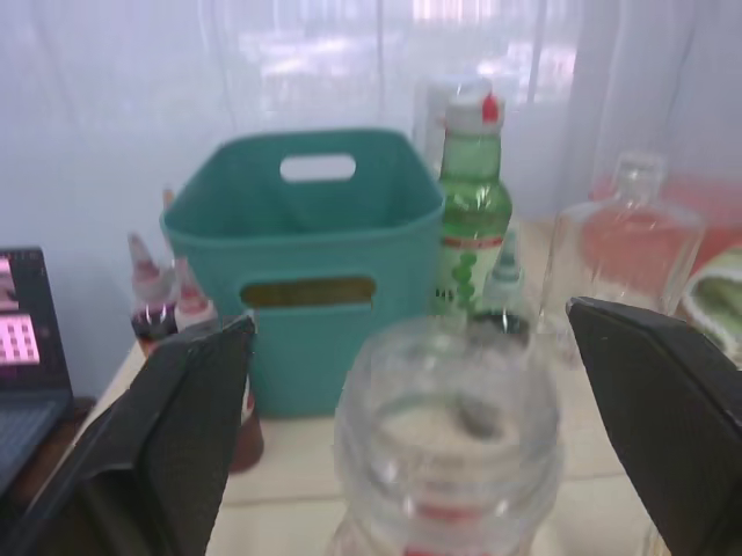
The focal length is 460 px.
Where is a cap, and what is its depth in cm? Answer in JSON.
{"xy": [472, 115], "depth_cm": 31.0}
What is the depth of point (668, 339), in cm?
7.1
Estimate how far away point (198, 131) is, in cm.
66.2
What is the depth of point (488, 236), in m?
0.34
